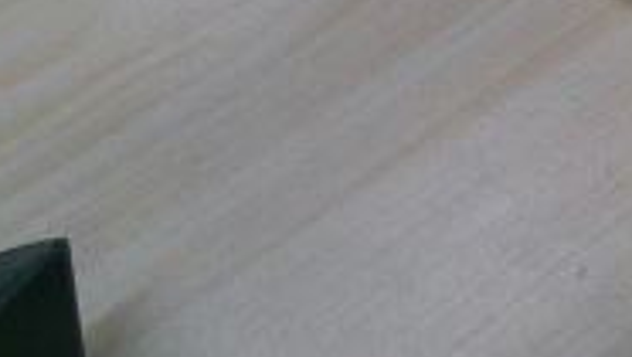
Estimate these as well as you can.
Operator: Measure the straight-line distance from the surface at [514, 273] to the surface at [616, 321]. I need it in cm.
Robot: 1.6 cm
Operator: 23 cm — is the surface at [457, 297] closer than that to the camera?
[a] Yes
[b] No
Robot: [a] Yes
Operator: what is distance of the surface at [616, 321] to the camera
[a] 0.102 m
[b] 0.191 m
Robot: [a] 0.102 m
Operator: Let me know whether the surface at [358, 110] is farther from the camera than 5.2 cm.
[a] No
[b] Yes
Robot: [b] Yes
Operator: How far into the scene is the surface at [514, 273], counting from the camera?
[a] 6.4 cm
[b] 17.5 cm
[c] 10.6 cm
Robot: [c] 10.6 cm
